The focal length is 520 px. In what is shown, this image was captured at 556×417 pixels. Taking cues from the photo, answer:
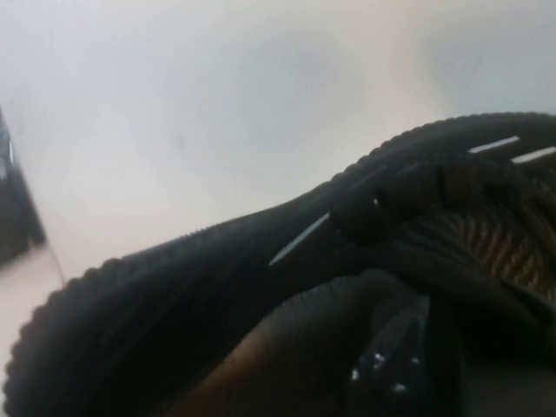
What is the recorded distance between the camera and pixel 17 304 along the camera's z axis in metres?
0.432

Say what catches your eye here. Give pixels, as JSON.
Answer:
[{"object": "shoe", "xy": [261, 287]}]

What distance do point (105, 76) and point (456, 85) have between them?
0.957 feet

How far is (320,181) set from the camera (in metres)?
0.411

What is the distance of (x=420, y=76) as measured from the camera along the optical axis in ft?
1.349

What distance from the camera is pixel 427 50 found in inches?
16.28

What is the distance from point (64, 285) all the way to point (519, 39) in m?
0.404

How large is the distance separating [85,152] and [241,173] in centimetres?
13.8

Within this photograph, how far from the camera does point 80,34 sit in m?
0.468

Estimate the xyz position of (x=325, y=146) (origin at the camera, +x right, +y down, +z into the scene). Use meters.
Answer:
(0.044, -0.054, 0.415)

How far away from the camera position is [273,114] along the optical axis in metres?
0.427

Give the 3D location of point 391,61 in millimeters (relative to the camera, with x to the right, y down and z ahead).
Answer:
(96, -122, 417)

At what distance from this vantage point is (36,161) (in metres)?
0.455

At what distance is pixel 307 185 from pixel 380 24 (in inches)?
5.64

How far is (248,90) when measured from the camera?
1.422 ft
